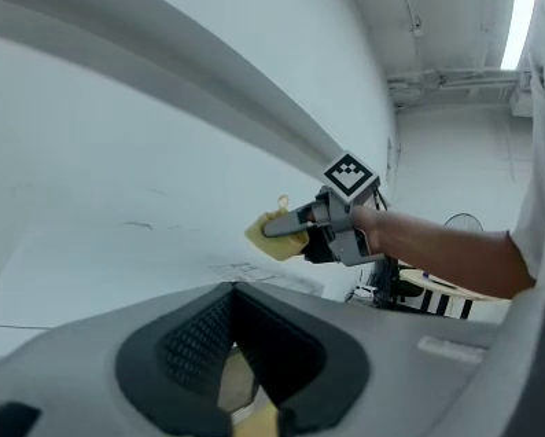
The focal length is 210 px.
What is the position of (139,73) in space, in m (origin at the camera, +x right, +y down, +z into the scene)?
(-0.340, -0.382, 0.387)

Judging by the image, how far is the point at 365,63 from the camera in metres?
1.408

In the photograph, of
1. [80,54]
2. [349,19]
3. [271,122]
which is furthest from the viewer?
[349,19]

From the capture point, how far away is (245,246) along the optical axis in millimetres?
847

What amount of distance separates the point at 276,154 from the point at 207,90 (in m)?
0.433

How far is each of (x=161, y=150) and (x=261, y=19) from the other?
20.51 inches

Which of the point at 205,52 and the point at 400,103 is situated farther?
the point at 400,103

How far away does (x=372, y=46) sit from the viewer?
65.14 inches

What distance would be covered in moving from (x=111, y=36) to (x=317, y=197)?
62.6 centimetres

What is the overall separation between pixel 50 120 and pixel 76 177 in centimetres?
14.9

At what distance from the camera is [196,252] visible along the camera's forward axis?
65.8 centimetres

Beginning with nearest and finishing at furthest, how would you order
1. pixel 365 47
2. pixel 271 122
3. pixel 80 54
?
1. pixel 80 54
2. pixel 271 122
3. pixel 365 47

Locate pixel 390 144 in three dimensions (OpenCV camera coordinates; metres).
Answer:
(1.538, -0.876, 2.460)

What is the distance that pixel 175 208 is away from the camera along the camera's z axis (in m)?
0.563

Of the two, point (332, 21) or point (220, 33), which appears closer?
point (220, 33)

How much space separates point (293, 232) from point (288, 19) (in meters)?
0.787

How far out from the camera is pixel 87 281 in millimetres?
387

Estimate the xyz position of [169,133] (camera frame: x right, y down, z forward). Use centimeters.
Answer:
(-28.6, -23.7, 50.1)

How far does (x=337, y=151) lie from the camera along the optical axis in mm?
1147

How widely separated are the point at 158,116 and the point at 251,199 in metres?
0.476

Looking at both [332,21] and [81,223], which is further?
[332,21]

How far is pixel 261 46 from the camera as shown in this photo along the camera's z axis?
49.8 centimetres

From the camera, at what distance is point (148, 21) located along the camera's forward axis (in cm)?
30.7
